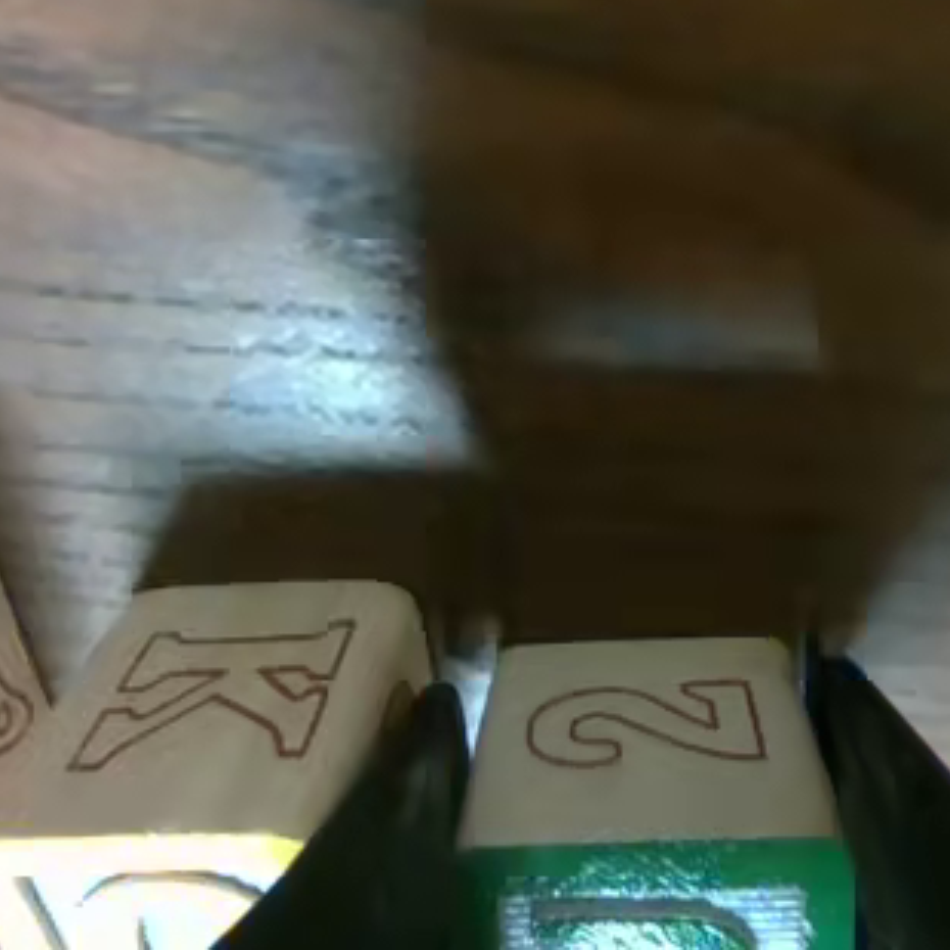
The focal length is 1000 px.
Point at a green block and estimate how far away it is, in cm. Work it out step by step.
Location: (638, 859)
Endpoints: (470, 793), (832, 793)
Size in pixels = 832 - 470 = 362 px
Real size ≈ 2.9 cm
Depth = focal length * real size / size in pixels = 1000 * 2.9 / 362 = 8.0 cm
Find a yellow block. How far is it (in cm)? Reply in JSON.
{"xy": [240, 737], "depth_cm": 7.8}
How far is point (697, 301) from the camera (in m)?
0.085
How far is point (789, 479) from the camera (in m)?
0.092
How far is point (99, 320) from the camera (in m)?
0.087
